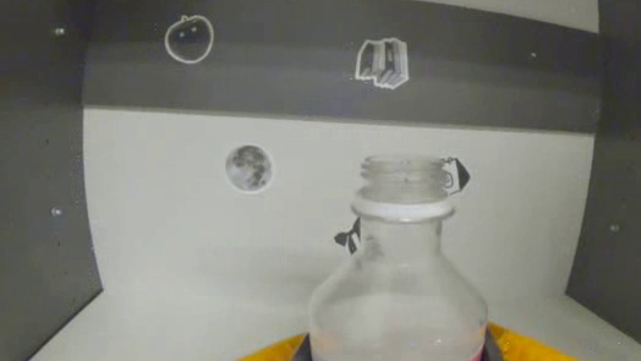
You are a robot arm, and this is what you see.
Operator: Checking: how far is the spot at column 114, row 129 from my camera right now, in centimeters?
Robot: 29.7 centimeters
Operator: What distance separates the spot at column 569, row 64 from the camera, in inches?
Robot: 12.4 inches
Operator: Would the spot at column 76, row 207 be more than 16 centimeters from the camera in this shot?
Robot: yes
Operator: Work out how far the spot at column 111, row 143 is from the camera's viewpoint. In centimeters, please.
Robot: 30.0 centimeters
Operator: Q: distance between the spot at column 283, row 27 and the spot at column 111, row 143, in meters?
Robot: 0.182 meters
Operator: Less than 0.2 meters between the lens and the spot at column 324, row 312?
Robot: yes
